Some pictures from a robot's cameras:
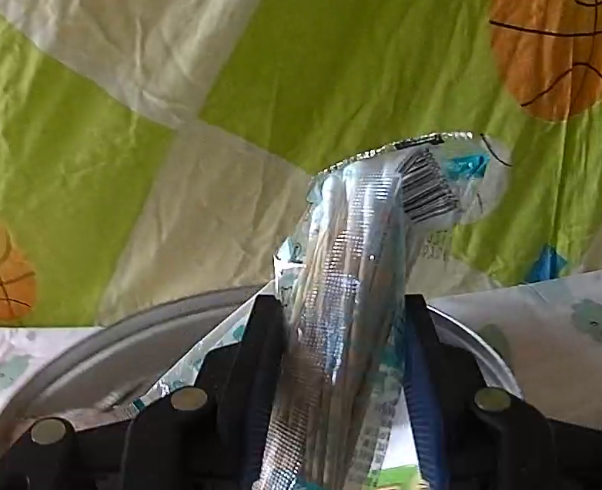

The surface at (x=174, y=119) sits 32.3cm from the camera.
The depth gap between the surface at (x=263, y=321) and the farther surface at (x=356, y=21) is 19.2cm.
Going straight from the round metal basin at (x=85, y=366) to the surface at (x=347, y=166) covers 23.8cm.
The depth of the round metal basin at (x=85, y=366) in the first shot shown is 27.9cm.
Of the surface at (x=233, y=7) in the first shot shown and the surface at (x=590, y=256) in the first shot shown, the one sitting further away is the surface at (x=590, y=256) in the first shot shown.
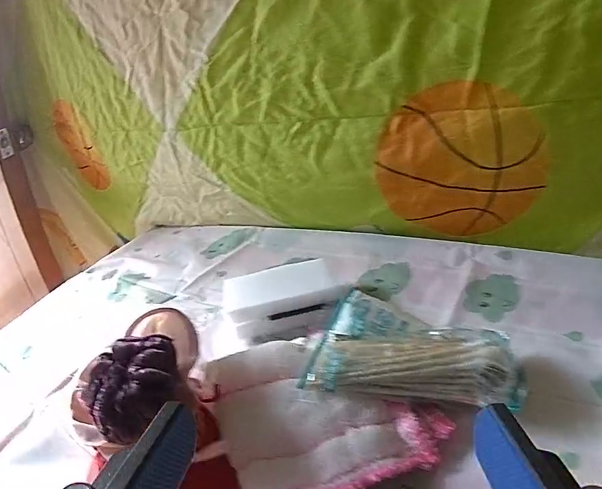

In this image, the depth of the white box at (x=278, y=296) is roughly 30.4cm.
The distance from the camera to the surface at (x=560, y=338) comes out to 23.7cm.
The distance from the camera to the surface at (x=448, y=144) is 31.3cm.
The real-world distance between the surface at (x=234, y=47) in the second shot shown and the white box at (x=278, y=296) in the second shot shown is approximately 23.8cm.
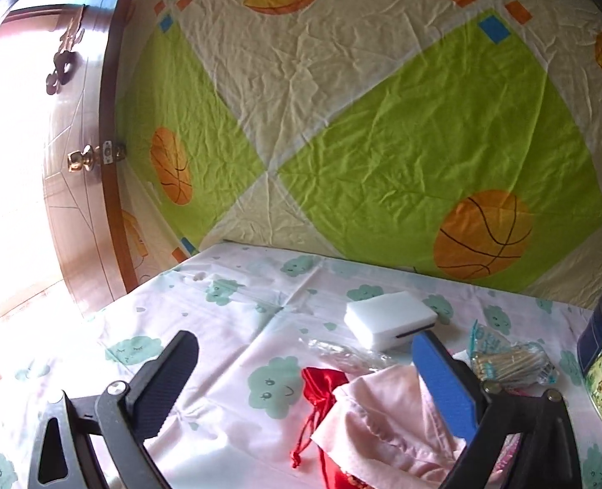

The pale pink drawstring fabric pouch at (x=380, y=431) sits 11.1cm from the camera.
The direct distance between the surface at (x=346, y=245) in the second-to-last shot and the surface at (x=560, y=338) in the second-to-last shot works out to 22.9cm.
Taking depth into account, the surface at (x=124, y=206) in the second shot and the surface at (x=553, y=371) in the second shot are 60.6cm apart.
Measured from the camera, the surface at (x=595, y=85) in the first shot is 30.3cm away.
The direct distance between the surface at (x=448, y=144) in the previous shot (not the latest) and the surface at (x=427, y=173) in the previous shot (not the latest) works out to 3.4cm.
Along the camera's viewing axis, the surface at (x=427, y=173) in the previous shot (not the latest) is 33.9cm out.
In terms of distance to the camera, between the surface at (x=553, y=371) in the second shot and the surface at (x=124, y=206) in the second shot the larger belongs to the surface at (x=124, y=206) in the second shot.
